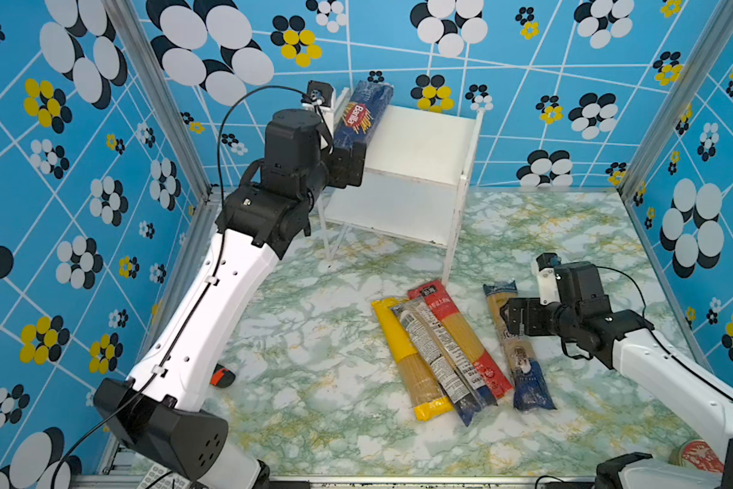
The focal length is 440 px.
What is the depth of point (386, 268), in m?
1.06
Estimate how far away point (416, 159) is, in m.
0.81
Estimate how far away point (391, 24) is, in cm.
92.2
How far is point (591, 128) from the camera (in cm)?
111.7
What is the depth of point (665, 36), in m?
0.93
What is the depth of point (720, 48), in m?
0.91
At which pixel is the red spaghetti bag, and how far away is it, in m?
(431, 294), 0.978 m
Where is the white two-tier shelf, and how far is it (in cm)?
(412, 182), 78.8 cm
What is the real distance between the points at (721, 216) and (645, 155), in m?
0.27
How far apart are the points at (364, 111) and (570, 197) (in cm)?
67.3
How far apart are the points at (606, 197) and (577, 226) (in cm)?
14.7
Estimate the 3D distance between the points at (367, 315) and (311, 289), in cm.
15.0
